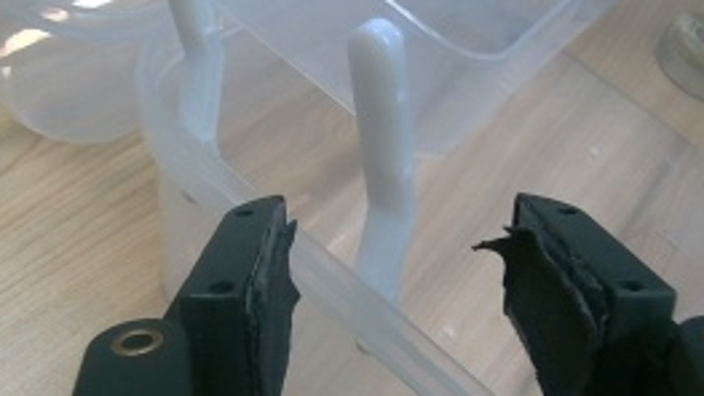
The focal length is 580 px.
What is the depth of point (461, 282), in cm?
26.4
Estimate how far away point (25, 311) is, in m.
0.208
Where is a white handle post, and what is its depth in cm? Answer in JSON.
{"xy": [381, 132], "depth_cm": 11.3}
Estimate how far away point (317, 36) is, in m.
0.119
